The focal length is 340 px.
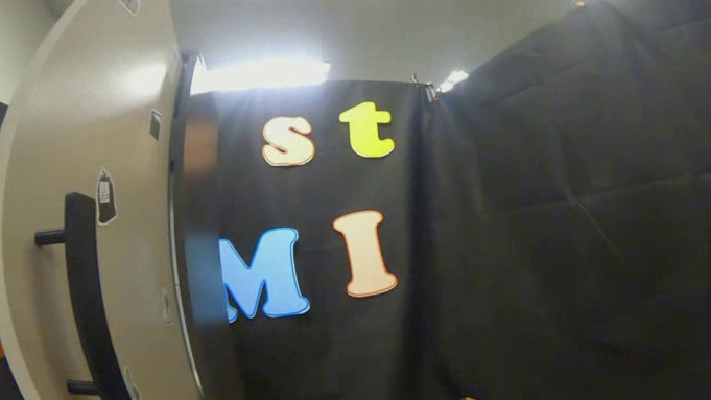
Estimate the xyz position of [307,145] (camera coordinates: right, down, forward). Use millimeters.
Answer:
(-171, -223, 1173)

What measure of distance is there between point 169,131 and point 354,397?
95.7 cm

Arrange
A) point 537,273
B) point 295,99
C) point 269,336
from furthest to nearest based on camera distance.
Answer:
point 295,99 → point 269,336 → point 537,273

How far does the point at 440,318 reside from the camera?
3.156ft

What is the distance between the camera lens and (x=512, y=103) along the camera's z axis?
33.84 inches

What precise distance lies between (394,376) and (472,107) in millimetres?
1021

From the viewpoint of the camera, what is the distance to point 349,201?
110.0 cm

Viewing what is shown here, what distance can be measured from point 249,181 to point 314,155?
249 millimetres

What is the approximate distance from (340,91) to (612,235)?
1122 mm

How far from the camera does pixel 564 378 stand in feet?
1.781

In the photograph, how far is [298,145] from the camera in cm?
116.6

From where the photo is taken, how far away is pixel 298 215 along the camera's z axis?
3.462ft

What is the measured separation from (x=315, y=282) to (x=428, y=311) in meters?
0.378

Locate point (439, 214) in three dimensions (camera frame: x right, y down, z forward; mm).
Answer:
(272, 50, 1062)

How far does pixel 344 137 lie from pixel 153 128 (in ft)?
2.884

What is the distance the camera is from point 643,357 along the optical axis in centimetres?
39.7

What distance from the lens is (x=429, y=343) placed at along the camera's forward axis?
954mm

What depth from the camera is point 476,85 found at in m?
1.010

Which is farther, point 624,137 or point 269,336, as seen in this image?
point 269,336

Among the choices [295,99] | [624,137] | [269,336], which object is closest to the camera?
[624,137]

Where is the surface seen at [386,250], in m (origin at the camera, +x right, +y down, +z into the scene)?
(0.100, 0.180, 1.047)

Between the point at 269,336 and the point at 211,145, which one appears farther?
the point at 269,336
